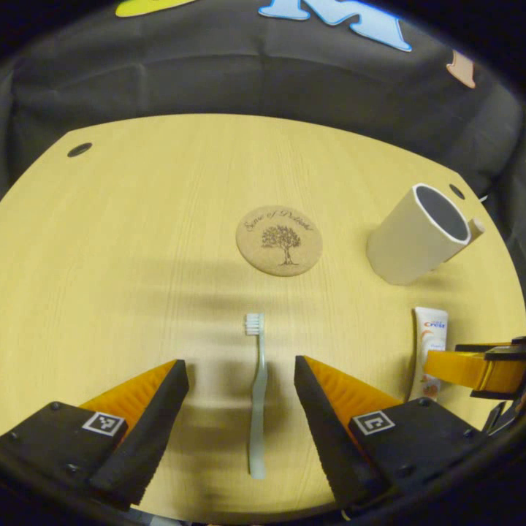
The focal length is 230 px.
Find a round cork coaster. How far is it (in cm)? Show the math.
Position in the image: (278, 236)
Edge pixels: (236, 240), (321, 240)
Apparent size = 321 - 236 = 85 px
Physical size ≈ 8.2 cm
Depth = focal length × physical size / apparent size = 230 × 8.2 / 85 = 22.2 cm
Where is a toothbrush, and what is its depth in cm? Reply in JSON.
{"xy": [256, 318], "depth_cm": 17.9}
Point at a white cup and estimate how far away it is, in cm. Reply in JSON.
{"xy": [421, 234], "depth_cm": 14.5}
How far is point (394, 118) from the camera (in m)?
0.401
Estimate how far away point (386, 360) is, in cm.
16.7
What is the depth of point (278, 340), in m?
0.173
